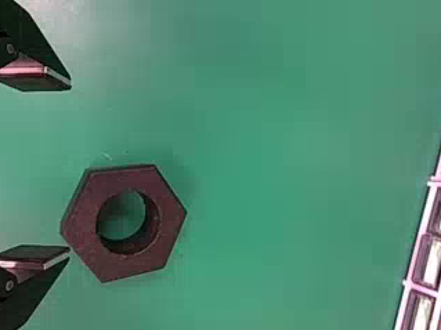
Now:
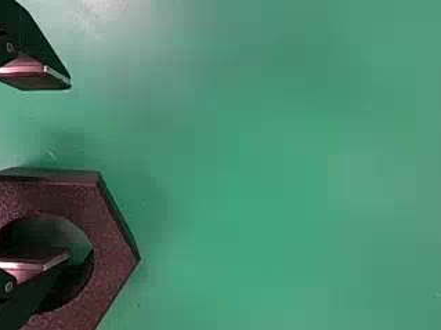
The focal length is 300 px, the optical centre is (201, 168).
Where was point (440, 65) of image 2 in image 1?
[358, 54]
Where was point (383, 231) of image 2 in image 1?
[339, 178]
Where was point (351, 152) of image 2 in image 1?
[308, 125]
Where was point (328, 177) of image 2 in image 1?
[295, 145]
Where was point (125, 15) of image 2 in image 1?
[141, 53]
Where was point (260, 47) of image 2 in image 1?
[234, 61]
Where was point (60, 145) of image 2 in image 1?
[112, 149]
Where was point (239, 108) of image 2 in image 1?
[227, 105]
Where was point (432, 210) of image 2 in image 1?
[371, 159]
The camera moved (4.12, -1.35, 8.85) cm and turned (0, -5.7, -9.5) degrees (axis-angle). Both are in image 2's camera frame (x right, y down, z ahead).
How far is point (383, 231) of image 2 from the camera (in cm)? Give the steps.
In image 1: (339, 178)
Lens distortion: small
Corrected for the turn = (339, 178) rotated by (0, 5.7, 9.5) degrees = (373, 205)
Parallax in y = 205 − 231 = -26 px
Pixels from centre = 205 − 168 = 37 px
Depth = (focal length × move down − pixels from centre × move ahead) ÷ parallax = (300 × (-1.35) − 37 × 8.85) ÷ (-26) = (-405 − 327.45) ÷ (-26) = -732.45 ÷ (-26) = 28.2 cm
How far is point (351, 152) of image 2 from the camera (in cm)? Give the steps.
In image 1: (308, 125)
Lens distortion: small
Corrected for the turn = (308, 125) rotated by (0, 5.7, 9.5) degrees = (349, 145)
Parallax in y = 145 − 152 = -7 px, too small to triangulate
Depth ≈ 26.3 cm
